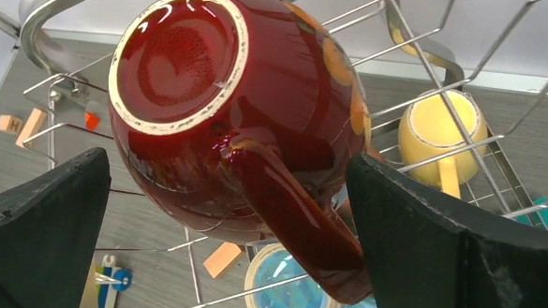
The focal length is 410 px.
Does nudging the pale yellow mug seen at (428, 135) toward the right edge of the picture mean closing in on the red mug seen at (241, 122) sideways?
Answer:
no
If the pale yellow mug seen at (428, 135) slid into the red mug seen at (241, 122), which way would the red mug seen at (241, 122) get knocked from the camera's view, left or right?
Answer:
left
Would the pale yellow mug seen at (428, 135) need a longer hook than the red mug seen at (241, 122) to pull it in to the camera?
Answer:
yes
